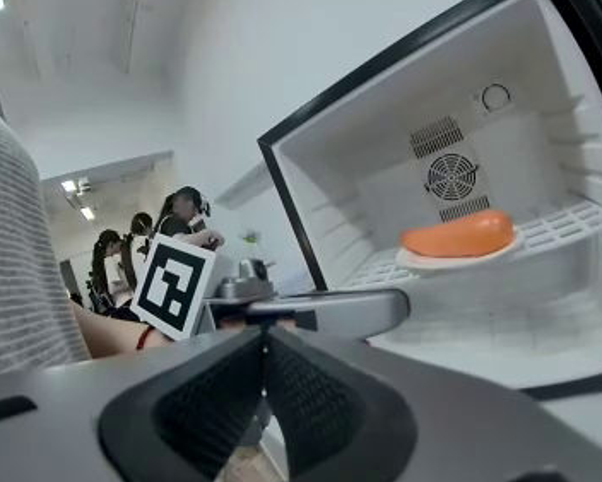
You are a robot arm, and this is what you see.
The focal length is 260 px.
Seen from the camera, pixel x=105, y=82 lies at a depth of 190 cm.
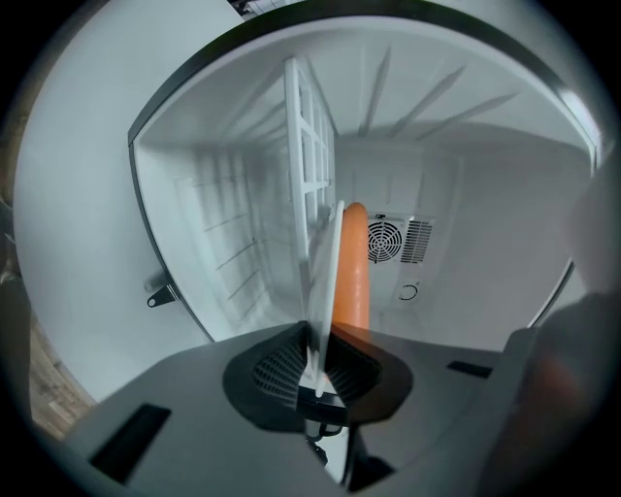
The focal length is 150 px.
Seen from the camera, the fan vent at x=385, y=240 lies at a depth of 26 cm.
